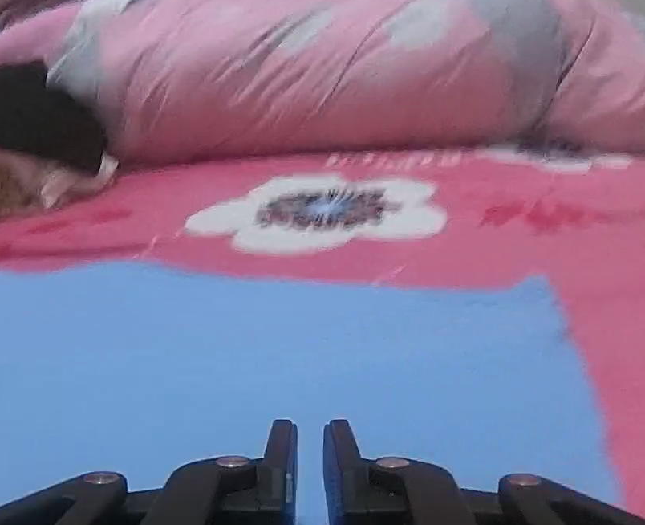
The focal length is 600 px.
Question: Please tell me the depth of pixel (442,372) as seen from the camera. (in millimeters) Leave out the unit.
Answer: 274

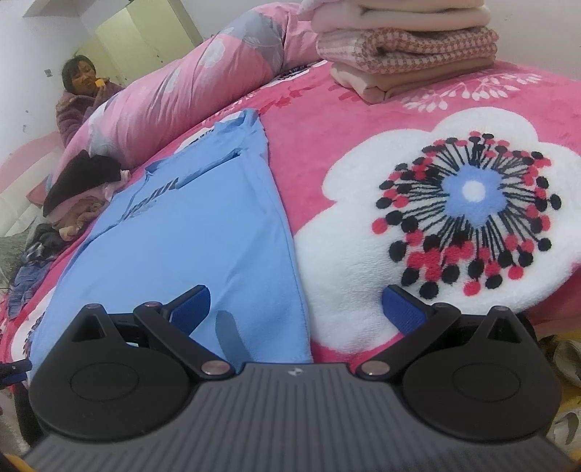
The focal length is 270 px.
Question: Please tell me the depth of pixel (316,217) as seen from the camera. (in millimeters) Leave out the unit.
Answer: 181

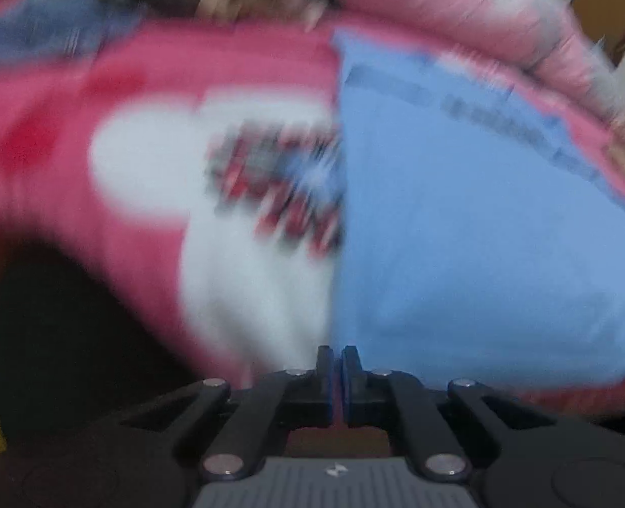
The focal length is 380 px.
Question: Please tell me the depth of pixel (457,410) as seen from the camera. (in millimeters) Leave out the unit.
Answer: 80

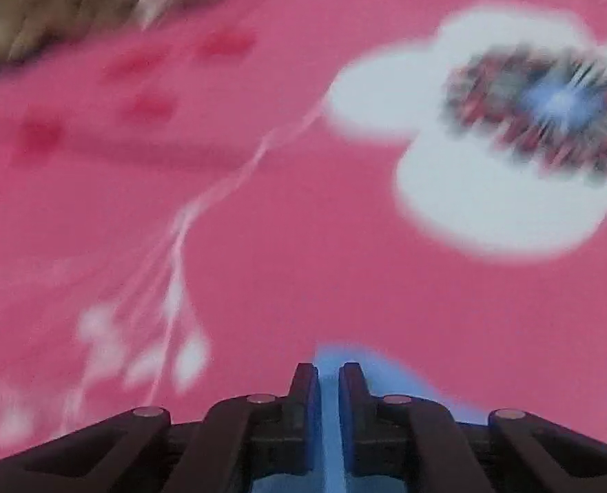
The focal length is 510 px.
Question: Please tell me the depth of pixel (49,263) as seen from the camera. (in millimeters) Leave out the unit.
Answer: 219

